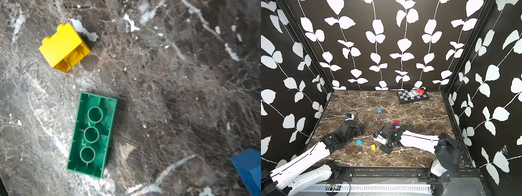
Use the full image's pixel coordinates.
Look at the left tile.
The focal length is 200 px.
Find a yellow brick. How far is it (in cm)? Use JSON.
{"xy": [65, 47], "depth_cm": 16.0}
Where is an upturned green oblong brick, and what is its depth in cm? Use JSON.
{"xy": [91, 135], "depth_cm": 17.2}
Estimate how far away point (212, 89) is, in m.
0.178
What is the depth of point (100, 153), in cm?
17.9
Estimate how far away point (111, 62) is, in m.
0.188
